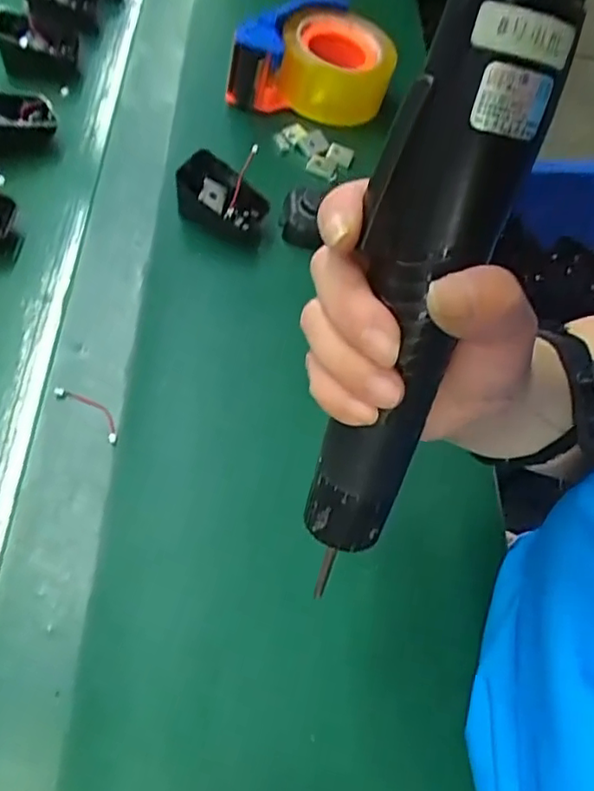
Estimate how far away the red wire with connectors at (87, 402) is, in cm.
38.7
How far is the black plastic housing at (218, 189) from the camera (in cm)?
47.4
